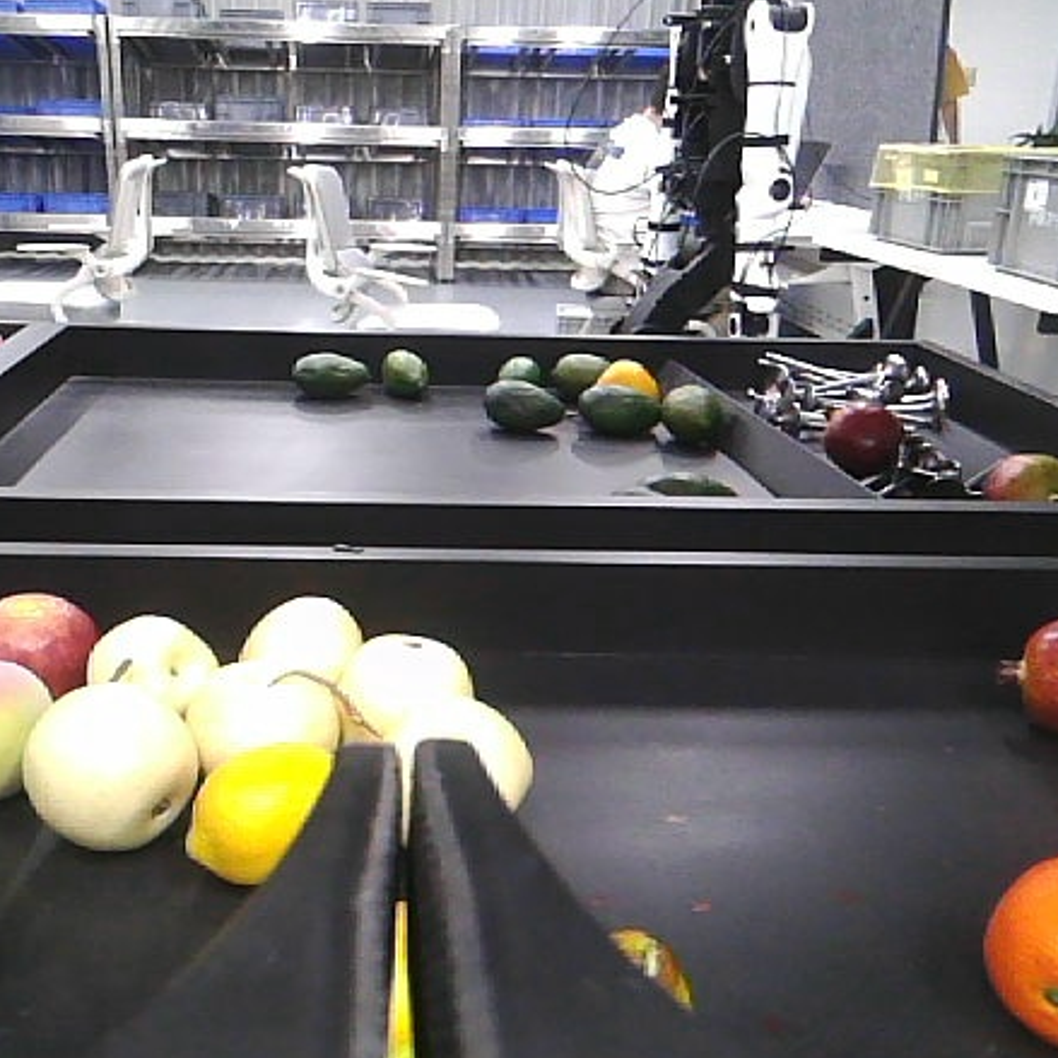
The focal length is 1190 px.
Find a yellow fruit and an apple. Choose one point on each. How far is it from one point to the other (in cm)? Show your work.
Yellow fruit: pixel (254, 803), depth ≈ 56.2 cm
Apple: pixel (109, 767), depth ≈ 58.2 cm
Gap in the image plane ≈ 7.4 cm
Depth gap = 58.2 − 56.2 = 2.0 cm
Distance = √(gap in the image plane² + depth gap²) = √(7.4² + 2.0²) = 7.7 cm
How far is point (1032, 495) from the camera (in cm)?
103.6
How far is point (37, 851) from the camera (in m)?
0.61
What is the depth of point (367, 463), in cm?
125.0
